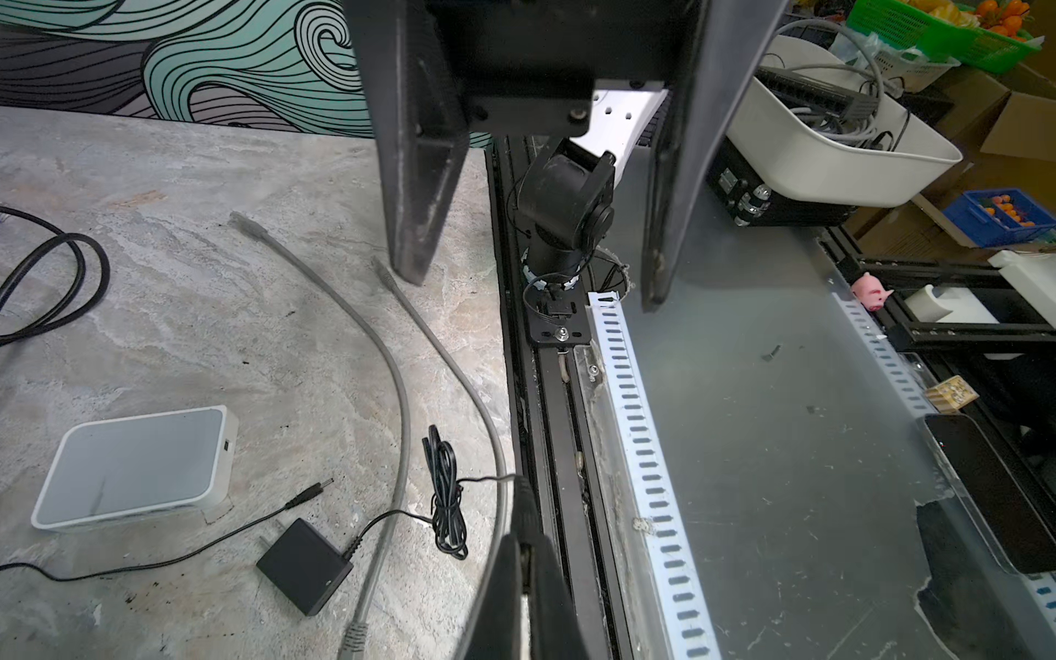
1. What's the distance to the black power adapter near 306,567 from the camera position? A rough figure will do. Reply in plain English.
The black power adapter near 306,567 lies at roughly 25 cm from the camera.
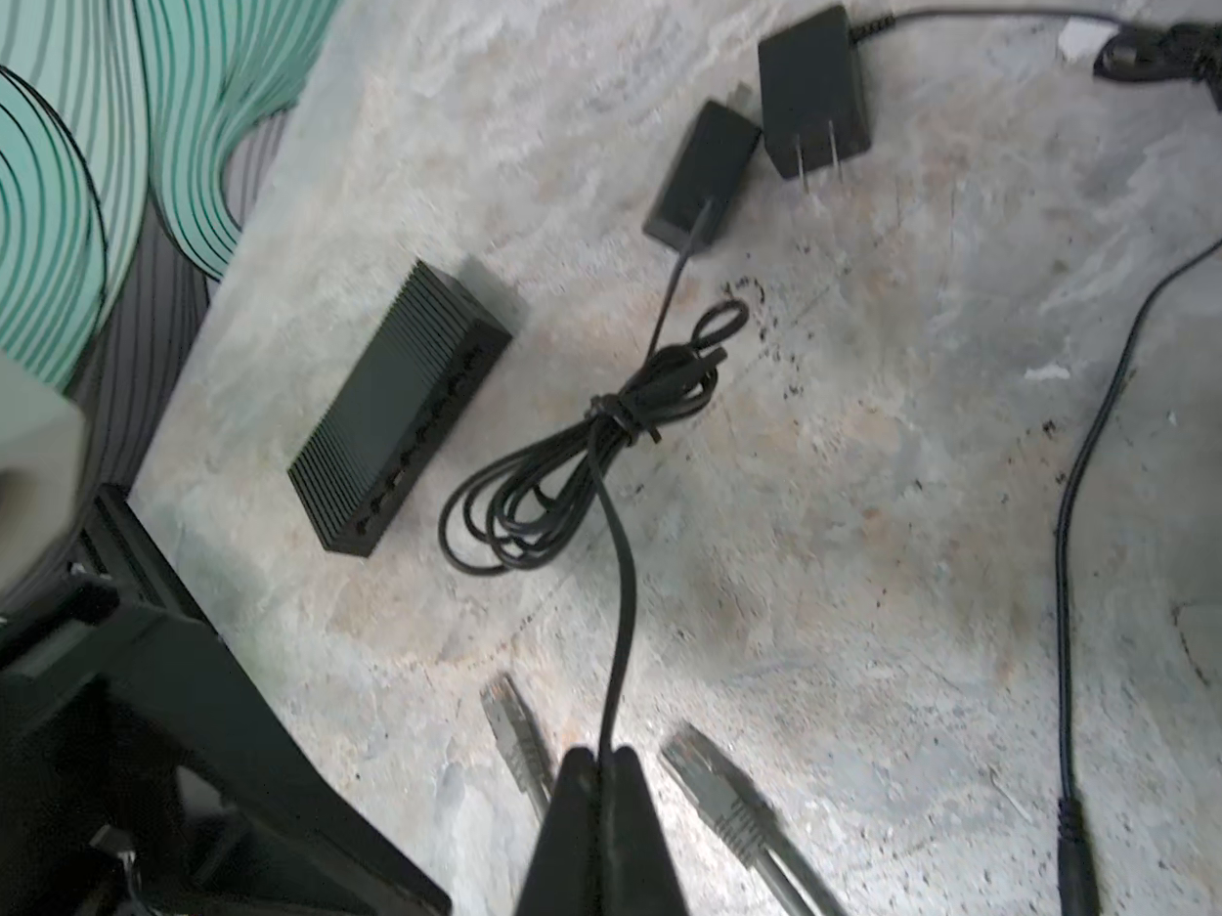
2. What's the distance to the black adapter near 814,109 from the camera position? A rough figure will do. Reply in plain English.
The black adapter near 814,109 lies at roughly 25 cm from the camera.
